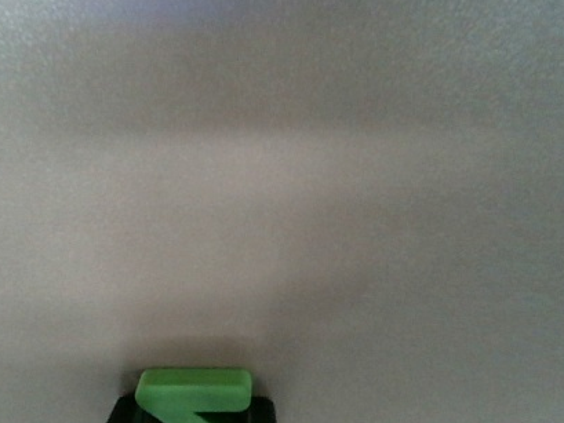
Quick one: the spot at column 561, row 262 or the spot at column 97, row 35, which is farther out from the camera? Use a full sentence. Between the spot at column 97, row 35 and the spot at column 561, row 262, the one lying at greater depth is the spot at column 561, row 262.
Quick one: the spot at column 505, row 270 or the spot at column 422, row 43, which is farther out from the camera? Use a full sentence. Between the spot at column 422, row 43 and the spot at column 505, row 270, the one lying at greater depth is the spot at column 505, row 270.
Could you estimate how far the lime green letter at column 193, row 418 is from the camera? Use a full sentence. Seen from the camera, the lime green letter at column 193, row 418 lies at a depth of 14.3 cm.
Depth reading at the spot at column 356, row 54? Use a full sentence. The spot at column 356, row 54 appears at a camera distance of 12.3 cm.
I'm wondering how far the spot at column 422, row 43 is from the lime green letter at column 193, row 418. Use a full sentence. The straight-line distance between the lime green letter at column 193, row 418 and the spot at column 422, row 43 is 11.0 cm.
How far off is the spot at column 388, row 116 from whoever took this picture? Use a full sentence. The spot at column 388, row 116 appears at a camera distance of 12.8 cm.
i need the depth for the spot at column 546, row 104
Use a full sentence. The camera sees the spot at column 546, row 104 at a depth of 13.0 cm.
